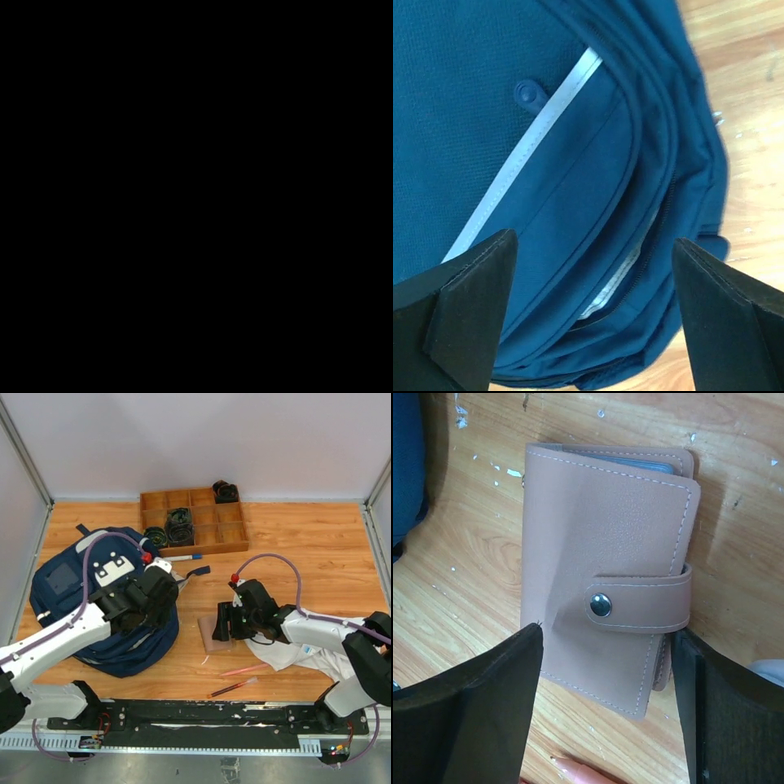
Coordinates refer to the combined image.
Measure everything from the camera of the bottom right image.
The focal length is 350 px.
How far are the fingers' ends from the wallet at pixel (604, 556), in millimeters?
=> 36 mm.
